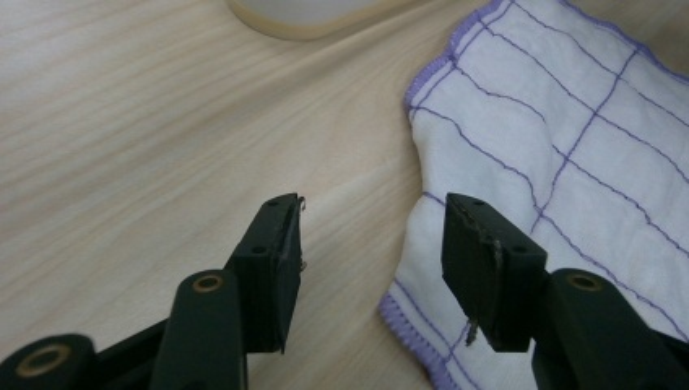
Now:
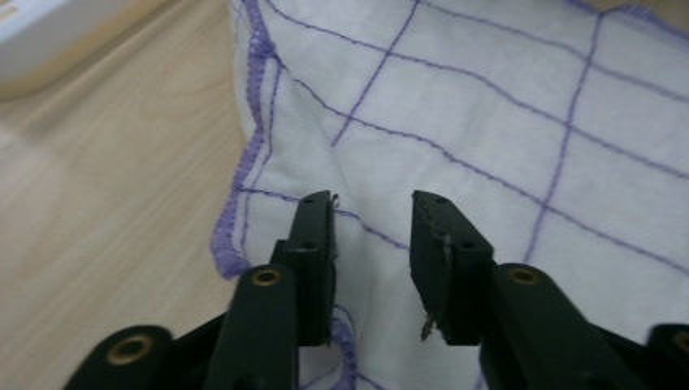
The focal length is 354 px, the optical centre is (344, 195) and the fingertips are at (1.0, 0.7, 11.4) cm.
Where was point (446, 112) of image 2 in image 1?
[650, 183]
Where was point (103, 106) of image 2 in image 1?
[363, 72]
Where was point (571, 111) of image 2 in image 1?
out of view
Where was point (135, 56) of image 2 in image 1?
[390, 37]
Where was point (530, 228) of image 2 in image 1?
out of view
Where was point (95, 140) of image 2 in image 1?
[357, 99]
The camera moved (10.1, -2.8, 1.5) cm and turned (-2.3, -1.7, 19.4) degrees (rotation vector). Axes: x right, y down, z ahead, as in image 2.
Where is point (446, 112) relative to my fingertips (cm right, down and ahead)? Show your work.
In image 1: (650, 183)
Lens distortion: small
With the camera's turn undone = (650, 183) rotated by (2.3, 1.7, -19.4) degrees = (647, 62)
Shift in x = 647 - 446 = 201 px
Pixels from centre = 647 - 344 = 303 px
Depth = (focal length * move right - pixels from centre * move ahead) / shift = (354 * 10.1 - 303 * 1.5) / 201 = (3575.4 - 454.5) / 201 = 3120.9 / 201 = 15.5 cm
Right of the camera = (x - centre x) * depth / focal length = (446 - 344) * 15.5 / 354 = 4.5 cm
Down from the camera = (y - centre y) * depth / focal length = (112 - 195) * 15.5 / 354 = -3.6 cm
From the fingertips = (right, down, depth) - fingertips = (4.5, -3.6, 15.5) - (1.0, 0.7, 11.4) = (3.5, -4.3, 4.1) cm
If I closed now, would that point be between the fingertips? no
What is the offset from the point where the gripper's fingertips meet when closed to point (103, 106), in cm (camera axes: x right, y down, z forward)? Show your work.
In image 1: (363, 72)
Lens distortion: small
With the camera's turn undone = (363, 72) rotated by (2.3, 1.7, -19.4) degrees = (329, 55)
Shift in x = 329 - 103 = 226 px
Pixels from centre = 329 - 344 = -15 px
Depth = (focal length * move right - pixels from centre * move ahead) / shift = (354 * 10.1 - (-15) * 1.5) / 226 = (3575.4 - (-22.5)) / 226 = 3597.9 / 226 = 15.9 cm
Right of the camera ~ -11.0 cm
Down from the camera ~ -4.0 cm
From the fingertips = (right, down, depth) - fingertips = (-11.0, -4.0, 15.9) - (1.0, 0.7, 11.4) = (-12.0, -4.7, 4.5) cm
If I closed now, would that point be between the fingertips? no
